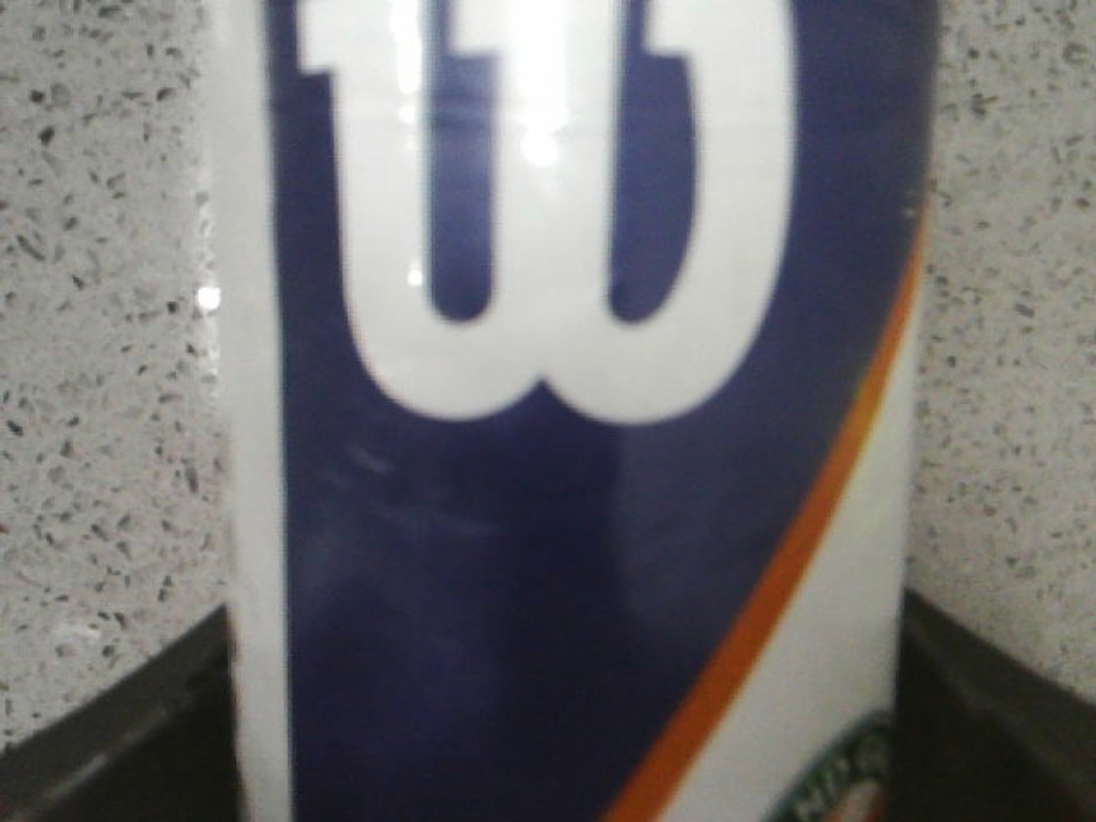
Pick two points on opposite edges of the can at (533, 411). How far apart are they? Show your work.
True span: about 6.3 cm
Endpoints: (232, 411), (910, 411)
Span in pixels = 910 - 232 = 678 px
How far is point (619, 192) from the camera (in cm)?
6.9
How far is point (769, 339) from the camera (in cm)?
7.3
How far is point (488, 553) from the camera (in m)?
0.071
